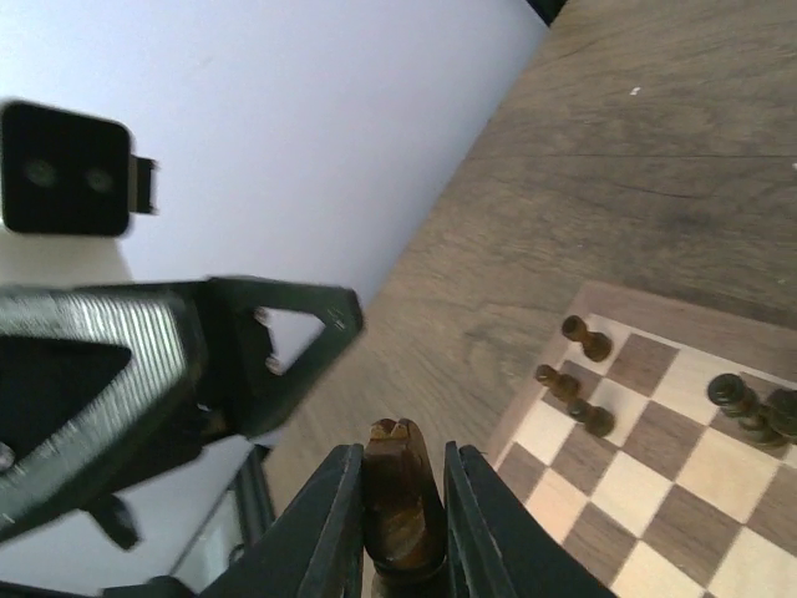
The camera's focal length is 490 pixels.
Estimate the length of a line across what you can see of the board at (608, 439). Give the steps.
Real size ≈ 14.1 cm
Endpoints: (491, 439), (745, 439)
Size in pixels = 745 - 491 = 254 px
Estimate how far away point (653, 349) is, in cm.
26.0
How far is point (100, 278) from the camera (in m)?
0.175
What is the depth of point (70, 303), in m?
0.112
